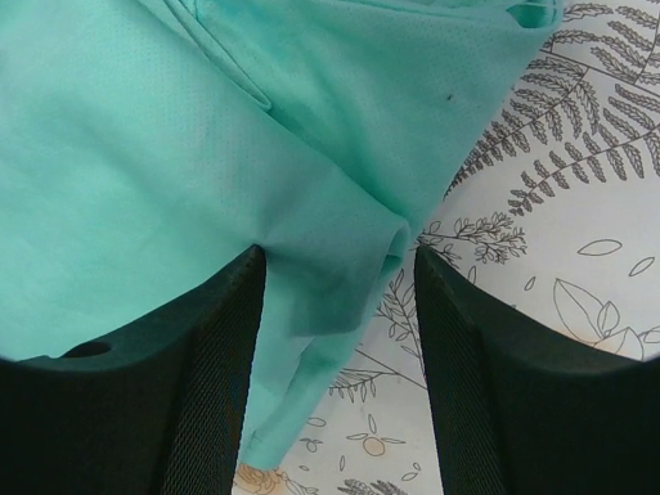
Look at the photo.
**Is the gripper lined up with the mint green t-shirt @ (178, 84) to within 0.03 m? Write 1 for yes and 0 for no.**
0

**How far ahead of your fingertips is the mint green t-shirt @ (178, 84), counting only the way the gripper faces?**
Something like 0.039 m.

